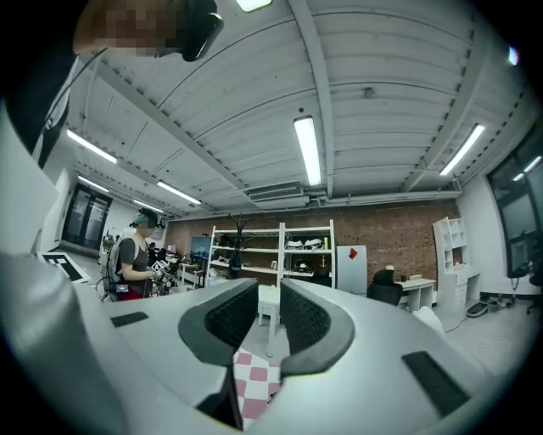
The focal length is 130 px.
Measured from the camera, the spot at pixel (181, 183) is 3.1 m away.
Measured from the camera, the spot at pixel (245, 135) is 1.8 m away.
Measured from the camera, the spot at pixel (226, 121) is 1.5 m away.
